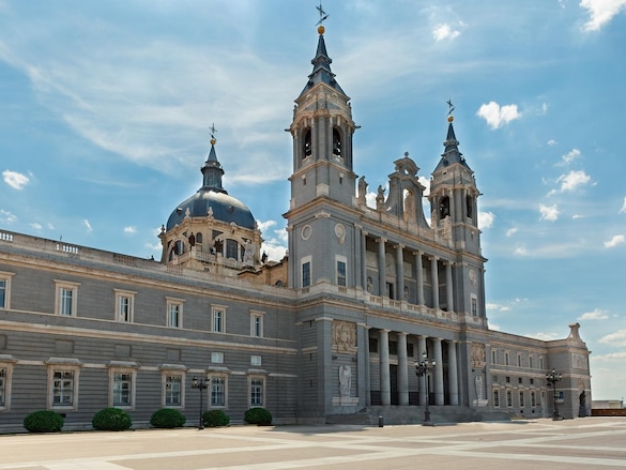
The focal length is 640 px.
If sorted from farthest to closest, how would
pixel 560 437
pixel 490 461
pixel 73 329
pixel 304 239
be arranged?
pixel 304 239
pixel 73 329
pixel 560 437
pixel 490 461

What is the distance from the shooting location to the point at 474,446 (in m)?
24.3

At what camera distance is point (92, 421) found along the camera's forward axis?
36.2 metres

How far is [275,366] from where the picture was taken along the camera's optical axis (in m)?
48.5

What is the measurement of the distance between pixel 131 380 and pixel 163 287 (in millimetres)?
6441

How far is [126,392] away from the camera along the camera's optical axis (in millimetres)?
39438

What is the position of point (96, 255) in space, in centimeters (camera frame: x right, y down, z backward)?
(-1341, 126, -3936)

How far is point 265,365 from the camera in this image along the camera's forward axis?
4787cm

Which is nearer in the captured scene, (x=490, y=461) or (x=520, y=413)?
(x=490, y=461)

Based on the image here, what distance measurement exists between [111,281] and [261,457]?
23141 mm

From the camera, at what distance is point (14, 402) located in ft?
113

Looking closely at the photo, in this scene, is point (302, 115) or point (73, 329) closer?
point (73, 329)

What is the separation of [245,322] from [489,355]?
105 feet

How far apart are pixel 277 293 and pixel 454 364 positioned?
72.7 feet

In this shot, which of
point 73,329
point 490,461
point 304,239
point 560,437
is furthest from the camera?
point 304,239

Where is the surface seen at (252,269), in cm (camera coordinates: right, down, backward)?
(-708, 397, -7380)

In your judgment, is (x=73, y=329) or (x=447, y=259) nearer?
(x=73, y=329)

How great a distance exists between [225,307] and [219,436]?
16078 millimetres

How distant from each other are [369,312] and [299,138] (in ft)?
53.1

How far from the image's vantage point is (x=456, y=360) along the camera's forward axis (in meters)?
63.4

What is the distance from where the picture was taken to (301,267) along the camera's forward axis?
5224 centimetres

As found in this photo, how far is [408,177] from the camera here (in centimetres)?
6336

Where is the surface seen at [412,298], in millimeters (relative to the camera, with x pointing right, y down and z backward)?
(9865, 6259, -63236)
